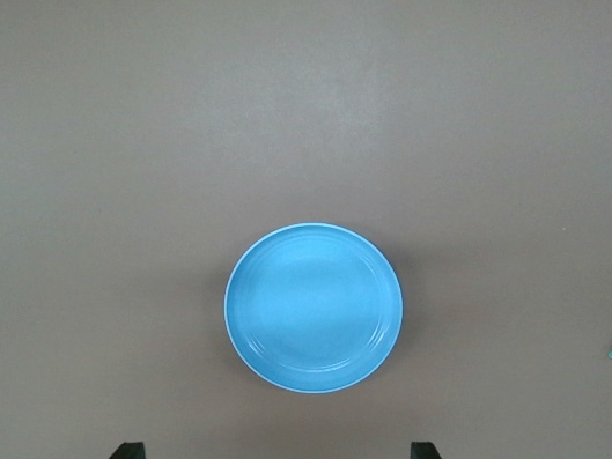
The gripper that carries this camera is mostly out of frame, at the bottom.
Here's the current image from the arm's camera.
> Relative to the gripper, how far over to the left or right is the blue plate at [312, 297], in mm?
Right: 15 millimetres
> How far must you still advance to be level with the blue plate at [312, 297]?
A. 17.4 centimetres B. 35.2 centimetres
B
